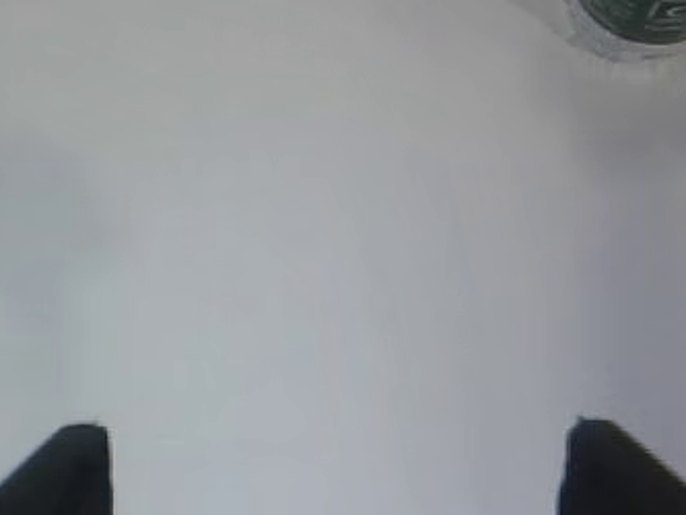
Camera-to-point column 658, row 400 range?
~14.1 inches.
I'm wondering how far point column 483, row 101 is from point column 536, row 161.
~1.2 inches.
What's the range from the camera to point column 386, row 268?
~14.7 inches.
